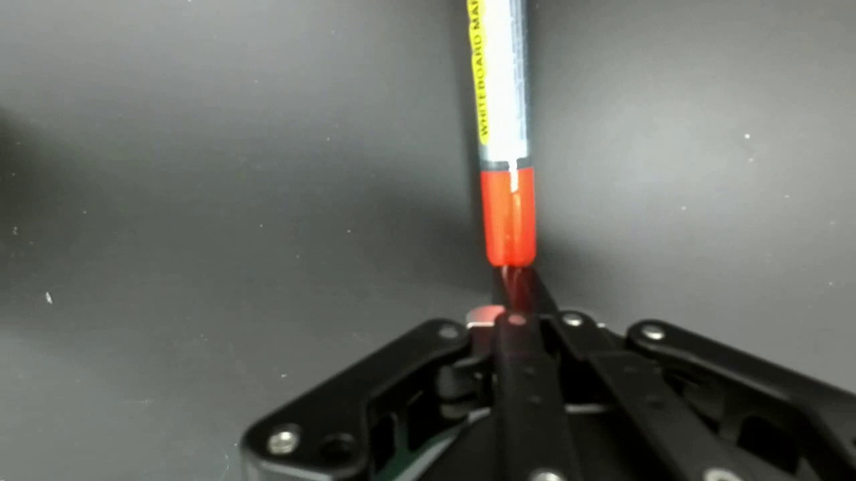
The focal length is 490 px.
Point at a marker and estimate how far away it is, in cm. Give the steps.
Position in the image: (512, 169)
Endpoints: (478, 134), (527, 131)
Size in the image = sqrt((527 - 478)**2 + (134 - 131)**2) = 49 px
Physical size ~ 1.5 cm
Depth = focal length * physical size / size in the image = 490 * 1.5 / 49 = 15.0 cm
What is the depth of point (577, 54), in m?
0.17
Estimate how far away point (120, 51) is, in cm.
17.4
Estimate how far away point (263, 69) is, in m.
0.17
